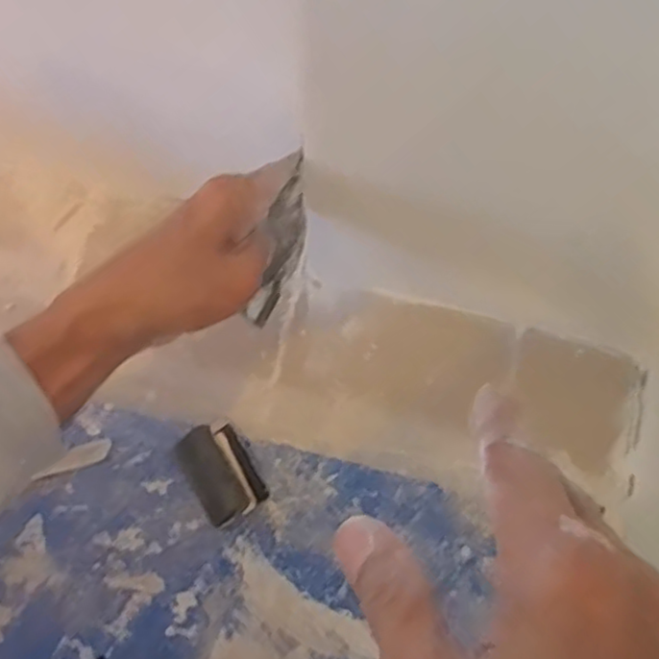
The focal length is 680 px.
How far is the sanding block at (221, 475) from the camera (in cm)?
55.5
